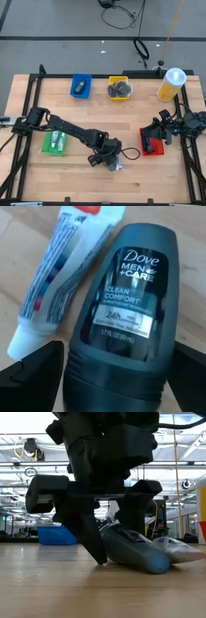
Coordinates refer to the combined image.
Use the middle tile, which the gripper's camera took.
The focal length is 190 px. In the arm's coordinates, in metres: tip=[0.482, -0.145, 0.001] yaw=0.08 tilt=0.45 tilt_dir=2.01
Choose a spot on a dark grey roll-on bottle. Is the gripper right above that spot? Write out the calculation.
Dark grey roll-on bottle: pixel (129, 309)
Spot straight below the gripper: (110, 343)
Error right in the picture ≈ 0.010 m
Error up in the picture ≈ 0.017 m
Picture right, in the arm's axes = (cos(yaw), sin(yaw)) = (cos(0.08), sin(0.08)) = (0.997, 0.080)
Picture up, in the arm's axes = (-sin(yaw), cos(yaw)) = (-0.080, 0.997)
Move = error right × picture right + error up × picture up = 0.010 × (0.997, 0.080) + 0.017 × (-0.080, 0.997) = (0.009, 0.018) m
New position = tip + move = (0.482, -0.145) + (0.009, 0.018) = (0.491, -0.127) m
Distance to move = √(0.009² + 0.018²) = 0.02012 m
Lined up (within 0.02 m)? 0.02012 ≥ 0.02, so no
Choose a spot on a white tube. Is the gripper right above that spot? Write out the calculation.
White tube: pixel (64, 274)
Spot straight below the gripper: (110, 343)
Error right in the picture ≈ -0.021 m
Error up in the picture ≈ 0.037 m
Picture right, in the arm's axes = (cos(yaw), sin(yaw)) = (cos(0.08), sin(0.08)) = (0.997, 0.080)
Picture up, in the arm's axes = (-sin(yaw), cos(yaw)) = (-0.080, 0.997)
Move = error right × picture right + error up × picture up = -0.021 × (0.997, 0.080) + 0.037 × (-0.080, 0.997) = (-0.024, 0.035) m
New position = tip + move = (0.482, -0.145) + (-0.024, 0.035) = (0.458, -0.110) m
Distance to move = √((-0.024)² + 0.035²) = 0.042 m
Lined up (within 0.02 m)? 0.042 ≥ 0.02, so no
